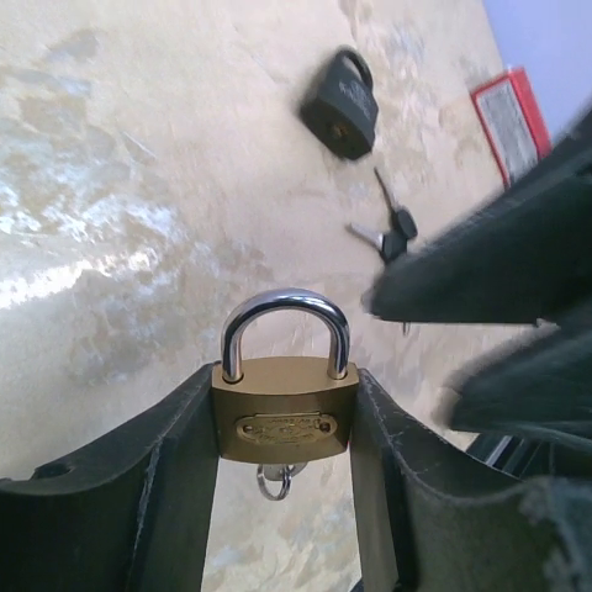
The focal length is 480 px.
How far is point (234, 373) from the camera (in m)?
0.114
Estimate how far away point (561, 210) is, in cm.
12.6
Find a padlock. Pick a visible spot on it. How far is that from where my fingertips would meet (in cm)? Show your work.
Where the fingertips would meet: pixel (285, 379), depth: about 14.8 cm
Padlock: pixel (338, 110), depth: about 31.3 cm
Ahead = object depth - fingertip depth = 31.3 - 14.8 = 16.5 cm
Right of the fingertips: about 2.5 cm
Down from the fingertips: about -14.8 cm
Straight-line distance = sqrt(ahead^2 + right^2 + down^2) = sqrt(16.5^2 + 2.5^2 + (-14.8)^2) = 22.3 cm
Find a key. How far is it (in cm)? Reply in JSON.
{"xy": [401, 221], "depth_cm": 37.4}
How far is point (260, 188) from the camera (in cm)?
29.3
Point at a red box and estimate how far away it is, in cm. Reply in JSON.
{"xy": [506, 105], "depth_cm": 50.2}
